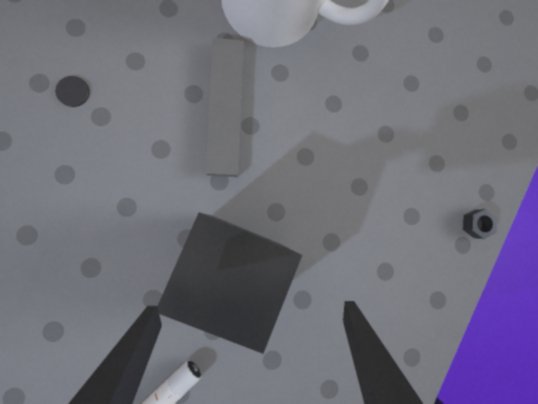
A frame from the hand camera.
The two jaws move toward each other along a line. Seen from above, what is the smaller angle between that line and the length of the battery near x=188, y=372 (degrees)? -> 40
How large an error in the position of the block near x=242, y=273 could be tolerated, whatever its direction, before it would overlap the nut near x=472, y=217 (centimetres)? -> 14
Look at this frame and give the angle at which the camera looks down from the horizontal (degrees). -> 83
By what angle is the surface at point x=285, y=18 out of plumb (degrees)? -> 0
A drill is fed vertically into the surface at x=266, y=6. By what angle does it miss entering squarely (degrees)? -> 90
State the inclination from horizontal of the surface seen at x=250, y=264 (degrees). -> 0
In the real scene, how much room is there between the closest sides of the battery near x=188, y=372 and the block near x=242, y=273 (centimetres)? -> 4
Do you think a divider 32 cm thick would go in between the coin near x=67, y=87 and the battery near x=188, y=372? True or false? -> false
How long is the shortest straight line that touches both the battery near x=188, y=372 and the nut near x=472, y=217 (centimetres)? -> 21
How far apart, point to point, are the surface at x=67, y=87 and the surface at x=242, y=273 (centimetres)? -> 18
